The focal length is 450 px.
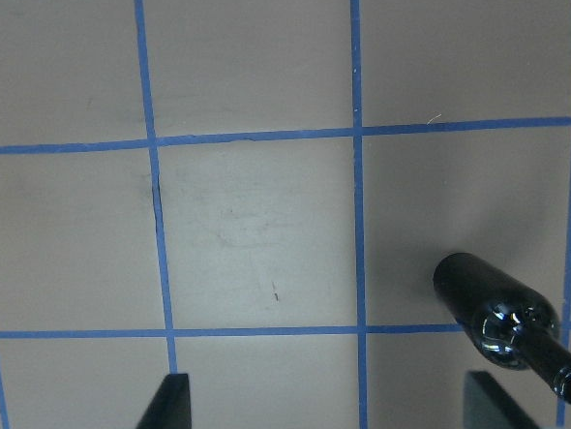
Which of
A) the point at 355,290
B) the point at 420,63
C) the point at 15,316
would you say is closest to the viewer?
the point at 420,63

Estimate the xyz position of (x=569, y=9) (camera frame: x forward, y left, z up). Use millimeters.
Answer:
(472, -302, 219)

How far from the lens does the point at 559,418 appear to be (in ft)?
1.79

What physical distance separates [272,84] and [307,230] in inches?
6.82

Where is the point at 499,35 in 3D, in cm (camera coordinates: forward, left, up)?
(48.2, -23.2, 19.4)

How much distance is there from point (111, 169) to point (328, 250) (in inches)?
10.90

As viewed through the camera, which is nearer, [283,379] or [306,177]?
[306,177]

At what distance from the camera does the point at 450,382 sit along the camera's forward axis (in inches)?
21.54

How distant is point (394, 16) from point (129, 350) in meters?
0.51

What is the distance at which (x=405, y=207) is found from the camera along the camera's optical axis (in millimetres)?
519

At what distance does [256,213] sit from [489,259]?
27.8cm

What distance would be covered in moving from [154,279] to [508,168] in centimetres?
43.9

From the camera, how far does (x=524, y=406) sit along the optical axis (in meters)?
0.55

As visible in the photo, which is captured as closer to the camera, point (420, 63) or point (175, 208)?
point (420, 63)

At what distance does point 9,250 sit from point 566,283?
679 mm

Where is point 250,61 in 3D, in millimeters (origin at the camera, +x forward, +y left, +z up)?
(507, 40, 173)

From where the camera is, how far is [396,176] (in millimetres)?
514

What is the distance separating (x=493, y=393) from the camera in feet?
0.41

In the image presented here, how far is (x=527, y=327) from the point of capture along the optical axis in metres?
0.35

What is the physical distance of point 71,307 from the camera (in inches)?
22.50

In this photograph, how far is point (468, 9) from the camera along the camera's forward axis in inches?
18.91

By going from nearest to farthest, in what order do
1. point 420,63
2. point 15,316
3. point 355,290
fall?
point 420,63 → point 355,290 → point 15,316

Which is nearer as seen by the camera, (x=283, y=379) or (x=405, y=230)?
(x=405, y=230)
